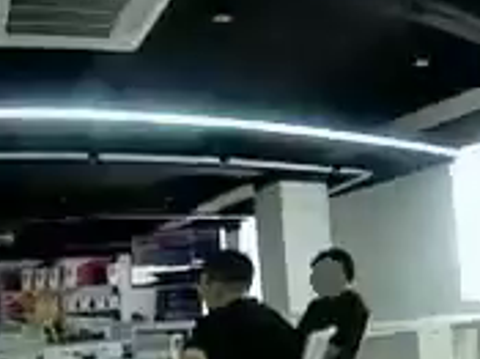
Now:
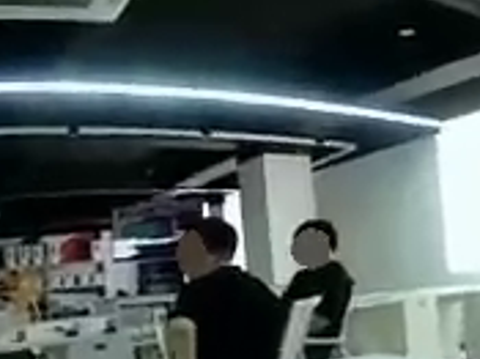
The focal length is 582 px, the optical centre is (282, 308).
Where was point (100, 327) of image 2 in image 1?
[117, 352]
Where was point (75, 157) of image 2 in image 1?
[94, 182]
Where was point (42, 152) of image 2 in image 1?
[62, 176]
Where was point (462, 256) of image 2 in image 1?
[474, 285]
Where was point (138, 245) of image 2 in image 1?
[156, 272]
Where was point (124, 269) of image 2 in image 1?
[142, 296]
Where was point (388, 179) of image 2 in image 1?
[403, 207]
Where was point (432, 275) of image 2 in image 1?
[446, 303]
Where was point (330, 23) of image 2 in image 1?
[346, 53]
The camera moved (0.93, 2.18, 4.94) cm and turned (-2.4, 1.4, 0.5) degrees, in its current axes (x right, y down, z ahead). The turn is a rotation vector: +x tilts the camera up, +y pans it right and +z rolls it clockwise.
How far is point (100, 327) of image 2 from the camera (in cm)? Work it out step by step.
Same point in image 1: (117, 352)
Lens distortion: too large to triangulate
Depth by eye ≈ 334.3 cm
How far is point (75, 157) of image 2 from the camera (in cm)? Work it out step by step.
Same point in image 1: (94, 182)
Lens distortion: too large to triangulate
Depth by eye ≈ 552.6 cm
